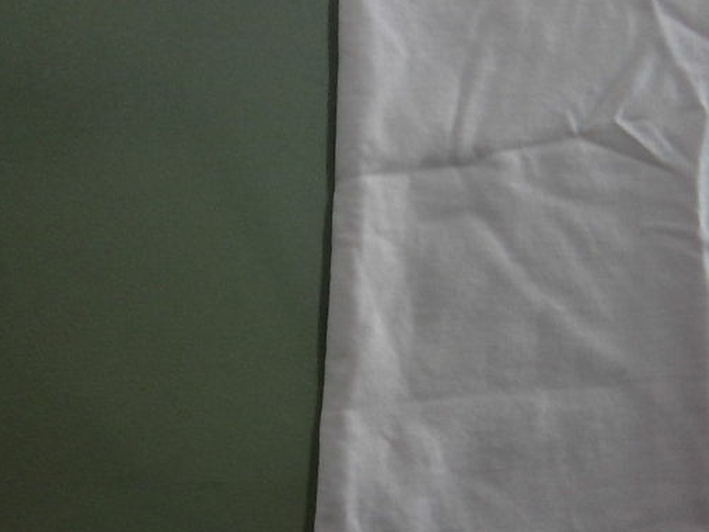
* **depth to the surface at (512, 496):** 6.5 in
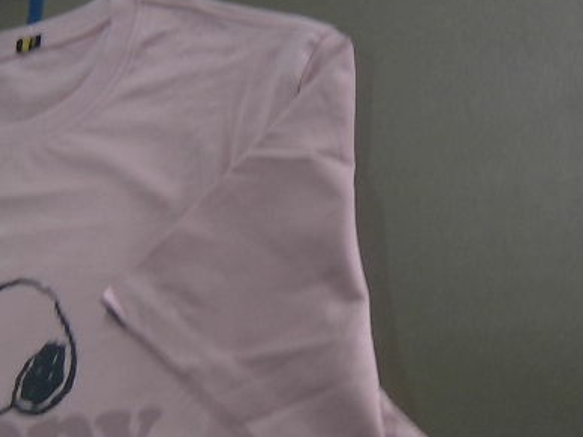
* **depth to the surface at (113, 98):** 17.2 in
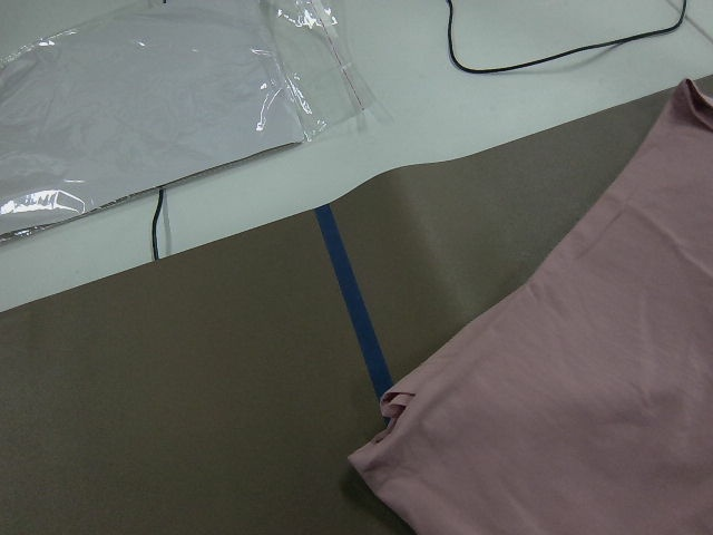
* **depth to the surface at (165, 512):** 10.0 in
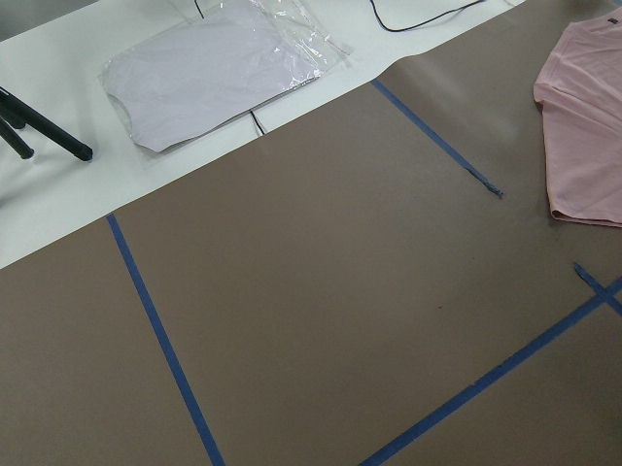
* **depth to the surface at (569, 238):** 19.2 in
